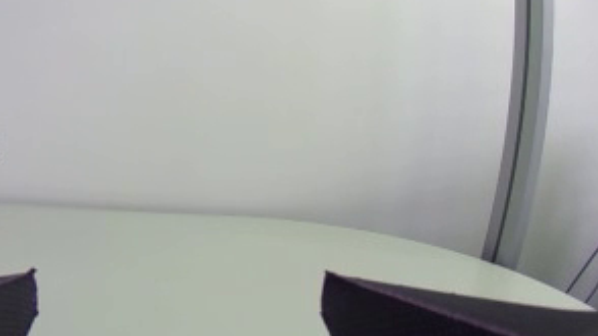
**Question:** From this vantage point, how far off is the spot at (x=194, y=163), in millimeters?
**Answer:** roughly 782 millimeters

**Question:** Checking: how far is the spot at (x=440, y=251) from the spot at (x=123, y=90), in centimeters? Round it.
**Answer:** roughly 59 centimeters

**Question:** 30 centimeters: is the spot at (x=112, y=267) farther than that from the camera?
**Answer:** yep

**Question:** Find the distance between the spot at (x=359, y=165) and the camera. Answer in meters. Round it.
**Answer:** roughly 0.87 meters

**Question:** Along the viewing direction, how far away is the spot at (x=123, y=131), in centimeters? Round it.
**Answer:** roughly 74 centimeters

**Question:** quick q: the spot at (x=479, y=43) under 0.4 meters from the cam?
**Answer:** nope

